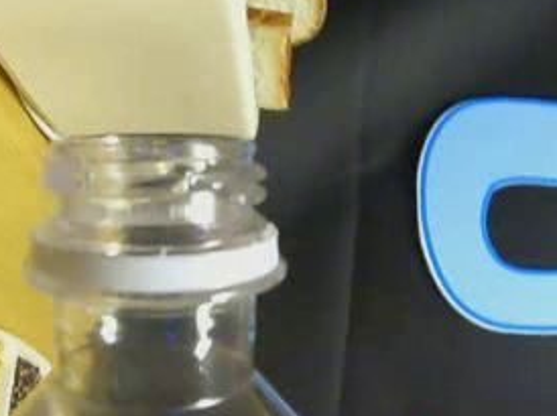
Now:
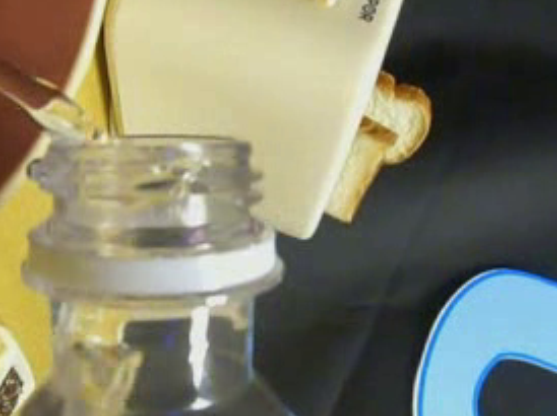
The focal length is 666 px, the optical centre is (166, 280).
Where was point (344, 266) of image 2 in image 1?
[310, 146]
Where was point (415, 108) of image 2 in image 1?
out of view
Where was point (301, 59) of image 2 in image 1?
out of view
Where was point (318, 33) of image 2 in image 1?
out of view
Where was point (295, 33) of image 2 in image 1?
out of view
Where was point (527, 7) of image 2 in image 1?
out of view
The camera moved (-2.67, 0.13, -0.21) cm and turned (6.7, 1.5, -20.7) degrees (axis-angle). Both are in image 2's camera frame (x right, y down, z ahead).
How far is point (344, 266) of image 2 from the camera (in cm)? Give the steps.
Match in image 1: (310, 146)
Lens distortion: too large to triangulate
Depth: about 70.2 cm
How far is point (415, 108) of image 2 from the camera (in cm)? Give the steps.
Match in image 1: out of view, so can't triangulate
Depth: about 44.2 cm
